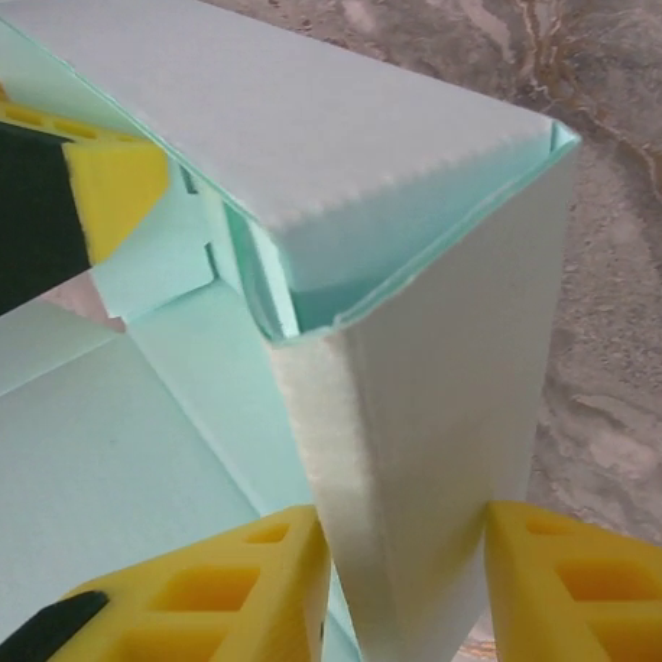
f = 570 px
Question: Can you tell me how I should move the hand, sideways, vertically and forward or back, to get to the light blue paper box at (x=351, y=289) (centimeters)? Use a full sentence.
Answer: To bring the fingertips to the light blue paper box, the gripper must move 0.6 centimetres left, 4.8 centimetres up and 1.2 centimetres back.

